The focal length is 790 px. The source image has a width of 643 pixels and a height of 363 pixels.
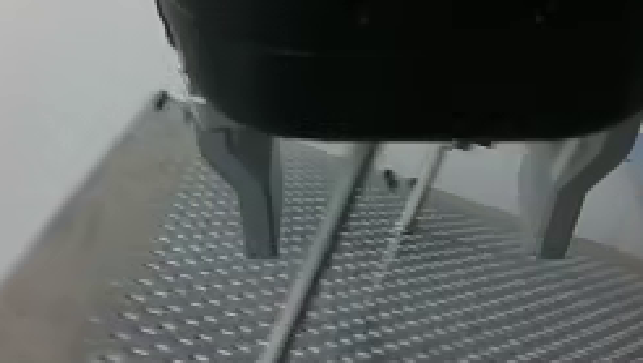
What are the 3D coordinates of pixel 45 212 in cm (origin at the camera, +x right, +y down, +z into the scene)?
(-45.1, 5.2, 131.7)

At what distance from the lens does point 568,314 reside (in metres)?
0.632

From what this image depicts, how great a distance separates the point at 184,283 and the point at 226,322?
4.2 centimetres

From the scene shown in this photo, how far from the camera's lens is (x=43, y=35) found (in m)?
1.219

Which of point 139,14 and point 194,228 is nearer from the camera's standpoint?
point 194,228

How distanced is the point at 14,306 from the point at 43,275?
0.121ft

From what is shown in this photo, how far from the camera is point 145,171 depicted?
595 mm

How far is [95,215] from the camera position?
0.499 m

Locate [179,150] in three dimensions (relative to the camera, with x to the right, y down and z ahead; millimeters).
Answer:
(-118, -26, 663)

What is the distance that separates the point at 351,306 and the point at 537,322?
0.557 feet

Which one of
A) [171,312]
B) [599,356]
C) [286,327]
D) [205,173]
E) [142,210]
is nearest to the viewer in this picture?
[286,327]

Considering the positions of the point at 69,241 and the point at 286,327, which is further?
the point at 69,241

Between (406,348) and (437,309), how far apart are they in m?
0.078

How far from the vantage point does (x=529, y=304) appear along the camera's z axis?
62.3cm

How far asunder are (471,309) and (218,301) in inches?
8.20

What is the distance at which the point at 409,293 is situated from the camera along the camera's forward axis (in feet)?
1.830

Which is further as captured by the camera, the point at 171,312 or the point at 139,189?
the point at 139,189

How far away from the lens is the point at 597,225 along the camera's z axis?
133.8 centimetres

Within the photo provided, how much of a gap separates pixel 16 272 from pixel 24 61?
90.6cm

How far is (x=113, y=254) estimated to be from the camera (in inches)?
18.14

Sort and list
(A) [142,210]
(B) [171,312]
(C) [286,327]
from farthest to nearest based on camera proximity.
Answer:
(A) [142,210] → (B) [171,312] → (C) [286,327]

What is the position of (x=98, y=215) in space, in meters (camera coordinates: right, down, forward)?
(-0.139, 0.021, 0.501)

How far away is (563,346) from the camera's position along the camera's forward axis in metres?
0.573
